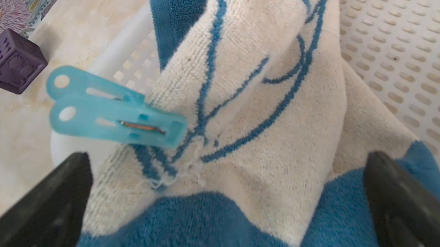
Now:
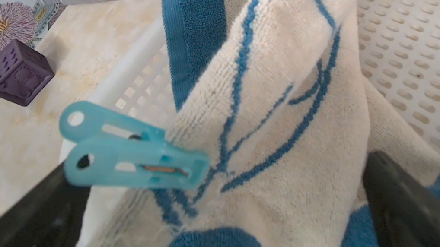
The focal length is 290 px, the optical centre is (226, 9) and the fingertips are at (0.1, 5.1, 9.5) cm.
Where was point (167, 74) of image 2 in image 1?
[156, 58]
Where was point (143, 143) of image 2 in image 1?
[123, 103]
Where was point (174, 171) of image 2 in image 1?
[153, 130]
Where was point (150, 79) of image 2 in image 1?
[139, 63]
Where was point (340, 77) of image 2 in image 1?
[321, 59]
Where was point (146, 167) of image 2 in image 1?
[125, 123]
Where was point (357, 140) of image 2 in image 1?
[334, 117]
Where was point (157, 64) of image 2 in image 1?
[145, 49]
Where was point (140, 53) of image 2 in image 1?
[128, 37]
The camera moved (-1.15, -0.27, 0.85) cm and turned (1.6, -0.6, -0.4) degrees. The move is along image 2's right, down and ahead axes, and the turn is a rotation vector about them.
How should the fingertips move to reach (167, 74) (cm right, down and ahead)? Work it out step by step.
Match in image 1: (156, 58)
Lens distortion: small
Without the rotation = (156, 58) rotated by (-1.6, 0.6, 0.4) degrees = (158, 66)
Shift in x = 158 - 167 = -9 px, too small to triangulate
Depth ~ 25.8 cm
Right of the camera ~ -5.2 cm
Down from the camera ~ 5.4 cm
From the fingertips = (right, down, depth) - fingertips = (-5.2, 5.4, 25.8) - (0.1, 5.1, 9.5) = (-5.3, 0.3, 16.3) cm
Would the fingertips close on that exact spot? no
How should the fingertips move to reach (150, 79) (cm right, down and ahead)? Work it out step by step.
Match in image 1: (139, 63)
Lens distortion: small
Without the rotation = (139, 63) rotated by (-1.6, 0.6, 0.4) degrees = (141, 71)
Shift in x = 141 - 150 = -9 px, too small to triangulate
Depth ~ 24.7 cm
Right of the camera ~ -6.5 cm
Down from the camera ~ 5.6 cm
From the fingertips = (right, down, depth) - fingertips = (-6.5, 5.6, 24.7) - (0.1, 5.1, 9.5) = (-6.6, 0.5, 15.2) cm
Would the fingertips close on that exact spot? no
